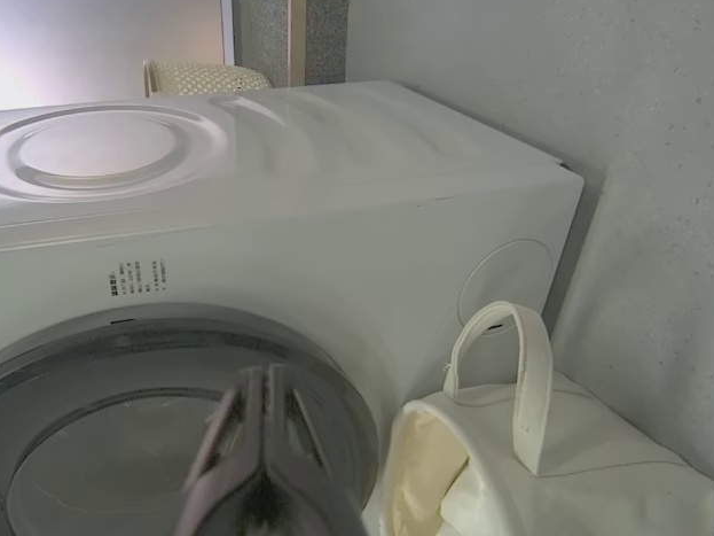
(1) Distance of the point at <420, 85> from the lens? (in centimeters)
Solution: 93.5 cm
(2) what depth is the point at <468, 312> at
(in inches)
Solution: 24.6 in
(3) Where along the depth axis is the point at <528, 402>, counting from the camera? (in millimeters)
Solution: 480 mm
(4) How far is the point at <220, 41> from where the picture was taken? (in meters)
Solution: 1.311 m
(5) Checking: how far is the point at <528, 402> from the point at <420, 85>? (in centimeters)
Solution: 60.2 cm
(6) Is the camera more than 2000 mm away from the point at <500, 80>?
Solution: no
